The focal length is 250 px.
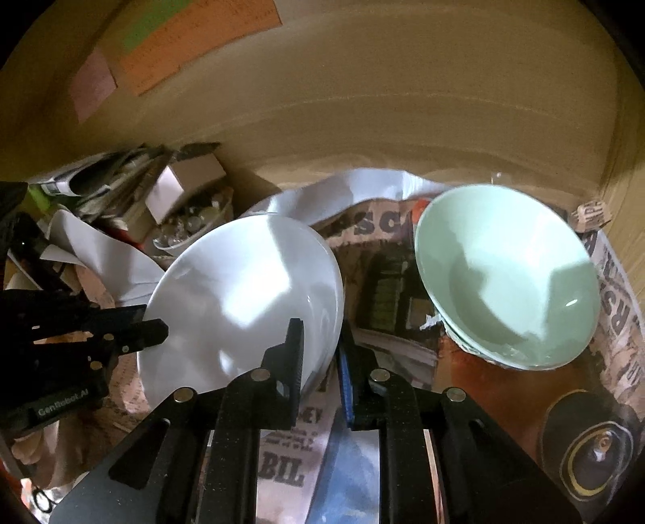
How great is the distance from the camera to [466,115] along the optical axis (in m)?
0.150

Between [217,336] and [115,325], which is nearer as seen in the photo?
[115,325]

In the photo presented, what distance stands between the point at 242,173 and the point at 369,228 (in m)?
0.157

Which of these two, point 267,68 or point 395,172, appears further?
point 395,172

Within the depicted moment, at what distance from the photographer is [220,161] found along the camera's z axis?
0.257 meters

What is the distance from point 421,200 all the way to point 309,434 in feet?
0.735

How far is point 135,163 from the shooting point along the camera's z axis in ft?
0.729

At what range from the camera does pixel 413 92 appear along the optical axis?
153 millimetres

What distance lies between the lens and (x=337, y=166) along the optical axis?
0.231 m

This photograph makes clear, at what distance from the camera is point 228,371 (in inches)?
6.34

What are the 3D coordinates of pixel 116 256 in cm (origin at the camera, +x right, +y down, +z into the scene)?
(-24.1, -1.2, 23.1)

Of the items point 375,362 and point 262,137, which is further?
point 262,137

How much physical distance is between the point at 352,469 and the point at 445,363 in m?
0.088

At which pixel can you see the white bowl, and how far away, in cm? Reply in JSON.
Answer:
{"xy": [242, 298], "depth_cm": 18.6}

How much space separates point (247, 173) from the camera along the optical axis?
0.864ft

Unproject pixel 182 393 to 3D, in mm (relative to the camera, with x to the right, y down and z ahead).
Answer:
(-45, 43, 67)

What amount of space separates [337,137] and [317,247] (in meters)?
0.130

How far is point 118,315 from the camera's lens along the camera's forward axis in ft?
0.433
